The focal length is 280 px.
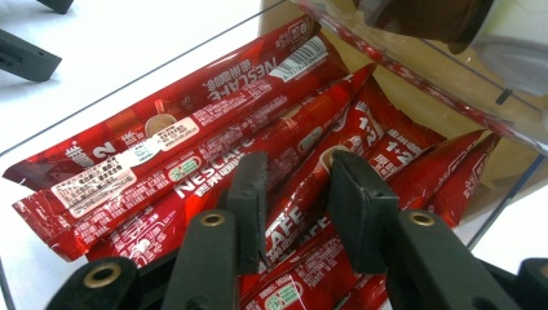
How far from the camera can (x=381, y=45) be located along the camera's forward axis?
3.23 inches

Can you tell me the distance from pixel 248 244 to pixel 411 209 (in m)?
0.042

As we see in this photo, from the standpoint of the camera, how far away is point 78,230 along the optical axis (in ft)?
0.321

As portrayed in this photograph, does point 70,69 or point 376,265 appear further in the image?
point 70,69

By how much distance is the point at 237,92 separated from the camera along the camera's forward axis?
0.407 ft

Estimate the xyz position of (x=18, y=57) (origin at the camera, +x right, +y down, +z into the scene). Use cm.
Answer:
(-15.6, -6.0, 17.2)

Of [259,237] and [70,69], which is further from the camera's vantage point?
[70,69]

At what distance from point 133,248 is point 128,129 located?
0.146ft

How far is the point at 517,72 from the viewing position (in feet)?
0.226

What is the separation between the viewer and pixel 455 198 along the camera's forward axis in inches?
3.93

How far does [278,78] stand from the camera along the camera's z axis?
5.01 inches

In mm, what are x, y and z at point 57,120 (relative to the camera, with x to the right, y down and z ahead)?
(-137, -22, 177)

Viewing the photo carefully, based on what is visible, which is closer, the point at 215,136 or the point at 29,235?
the point at 215,136

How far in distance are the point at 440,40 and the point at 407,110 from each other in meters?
0.057

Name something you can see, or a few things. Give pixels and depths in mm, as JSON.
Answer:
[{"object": "red coffee sachets", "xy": [213, 136], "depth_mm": 115}]

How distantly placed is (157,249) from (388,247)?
0.069 m

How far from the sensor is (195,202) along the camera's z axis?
108mm

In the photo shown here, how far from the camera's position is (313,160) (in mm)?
95
